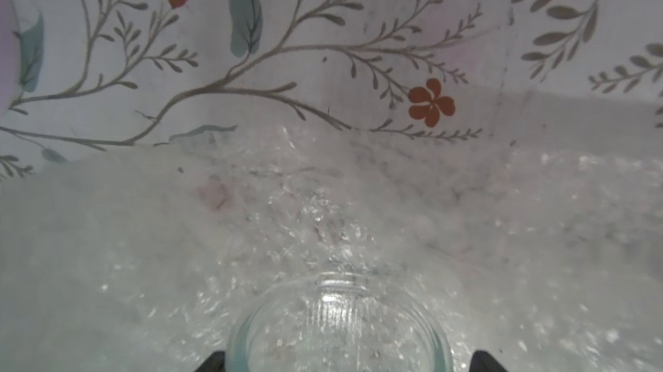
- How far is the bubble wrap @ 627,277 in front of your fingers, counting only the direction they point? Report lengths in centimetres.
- 1.9 centimetres
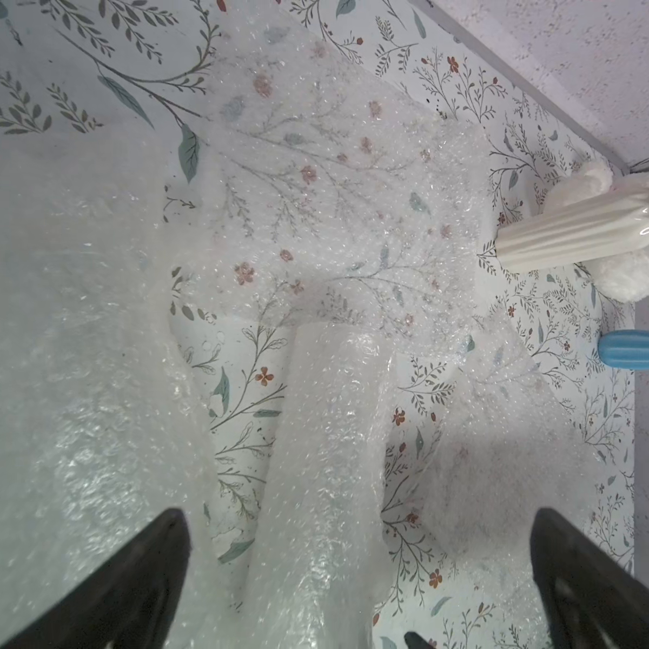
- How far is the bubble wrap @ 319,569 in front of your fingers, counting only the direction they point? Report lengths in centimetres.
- 8.0 centimetres
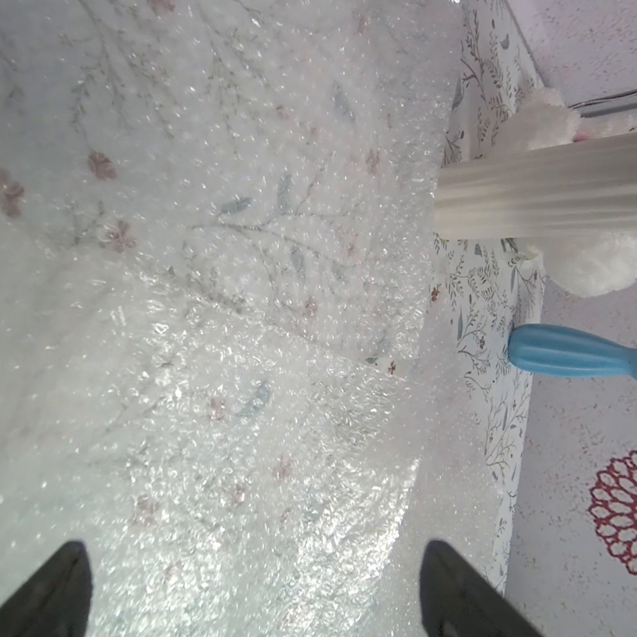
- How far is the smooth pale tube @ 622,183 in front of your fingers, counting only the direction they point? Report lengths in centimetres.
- 21.0 centimetres
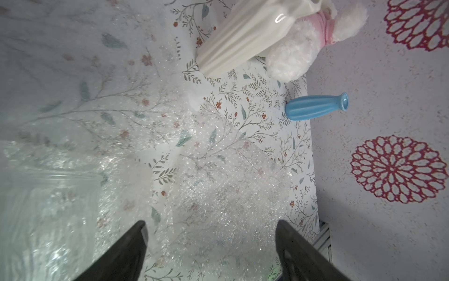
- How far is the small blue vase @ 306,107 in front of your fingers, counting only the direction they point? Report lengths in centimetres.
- 31.9 centimetres
